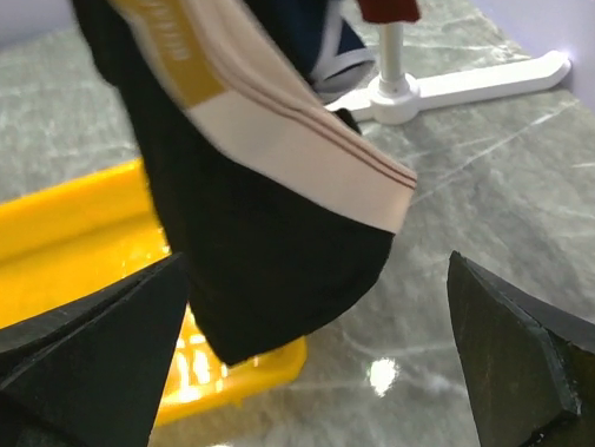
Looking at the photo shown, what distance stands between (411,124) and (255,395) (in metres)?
0.31

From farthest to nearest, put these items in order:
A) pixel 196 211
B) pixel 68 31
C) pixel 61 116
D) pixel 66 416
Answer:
pixel 68 31, pixel 61 116, pixel 196 211, pixel 66 416

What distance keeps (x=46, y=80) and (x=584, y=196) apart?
0.72m

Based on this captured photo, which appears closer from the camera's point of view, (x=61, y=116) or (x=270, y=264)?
(x=270, y=264)

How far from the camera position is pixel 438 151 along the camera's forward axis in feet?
1.52

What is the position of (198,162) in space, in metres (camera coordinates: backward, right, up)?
(-0.192, -0.040, 0.025)

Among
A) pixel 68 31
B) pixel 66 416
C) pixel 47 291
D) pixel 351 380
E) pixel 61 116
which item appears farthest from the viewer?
pixel 68 31

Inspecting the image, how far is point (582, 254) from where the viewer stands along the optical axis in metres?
0.37

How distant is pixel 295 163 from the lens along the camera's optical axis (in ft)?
0.59

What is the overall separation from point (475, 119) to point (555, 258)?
0.18 m

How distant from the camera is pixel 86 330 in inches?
3.63

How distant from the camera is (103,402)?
99mm

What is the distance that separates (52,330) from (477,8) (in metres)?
0.64

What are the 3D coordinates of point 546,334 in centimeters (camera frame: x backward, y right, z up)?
(-8.1, 4.5, -2.0)

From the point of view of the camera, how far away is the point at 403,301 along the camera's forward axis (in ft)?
1.26

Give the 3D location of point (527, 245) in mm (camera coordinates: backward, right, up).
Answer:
(-385, 198, -19)

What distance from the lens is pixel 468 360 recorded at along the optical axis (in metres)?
0.12

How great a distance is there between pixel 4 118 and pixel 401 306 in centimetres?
60.8

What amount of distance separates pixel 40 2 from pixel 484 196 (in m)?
0.77

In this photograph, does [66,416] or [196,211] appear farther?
[196,211]

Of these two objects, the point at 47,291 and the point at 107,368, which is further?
the point at 47,291

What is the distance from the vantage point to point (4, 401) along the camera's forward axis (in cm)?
7.1

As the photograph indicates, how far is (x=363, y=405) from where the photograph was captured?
34.6 centimetres
